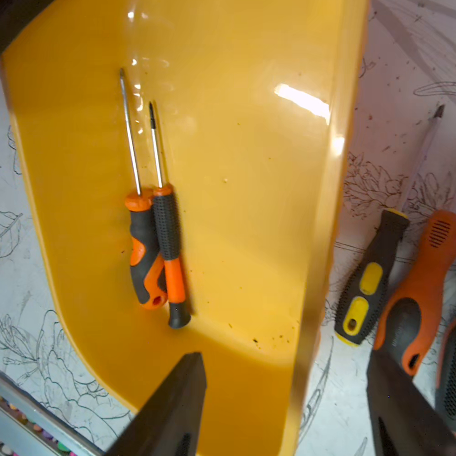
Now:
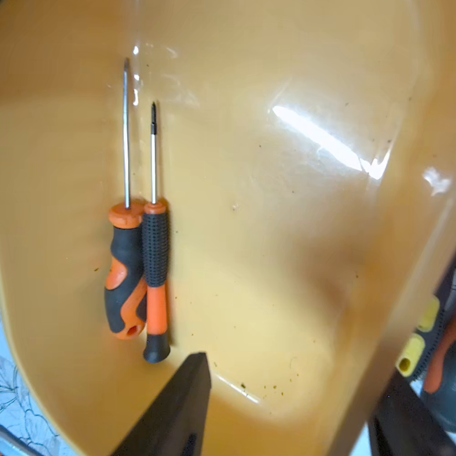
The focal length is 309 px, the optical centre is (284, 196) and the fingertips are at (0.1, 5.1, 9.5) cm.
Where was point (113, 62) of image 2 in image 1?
[116, 74]
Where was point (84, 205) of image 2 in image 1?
[105, 195]
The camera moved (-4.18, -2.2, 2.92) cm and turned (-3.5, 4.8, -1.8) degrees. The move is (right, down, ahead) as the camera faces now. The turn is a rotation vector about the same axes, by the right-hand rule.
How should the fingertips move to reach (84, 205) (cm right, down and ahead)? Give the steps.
Same point in image 1: (105, 195)
Lens distortion: small
Corrected for the turn = (105, 195) rotated by (3.5, -4.8, 1.8) degrees = (68, 169)
Shift in y = 169 - 205 = -36 px
Pixels from centre = 169 - 196 = -27 px
Depth = (focal length * move down - pixels from centre * move ahead) / shift = (309 * (-2.2) - (-27) * 2.92) / (-36) = (-679.8 - (-78.84)) / (-36) = -600.96 / (-36) = 16.7 cm
Right of the camera = (x - centre x) * depth / focal length = (84 - 284) * 16.7 / 309 = -10.8 cm
Down from the camera = (y - centre y) * depth / focal length = (205 - 196) * 16.7 / 309 = 0.5 cm
From the fingertips = (right, down, depth) - fingertips = (-10.8, 0.5, 16.7) - (0.1, 5.1, 9.5) = (-10.9, -4.6, 7.2) cm
Between the fingers? no
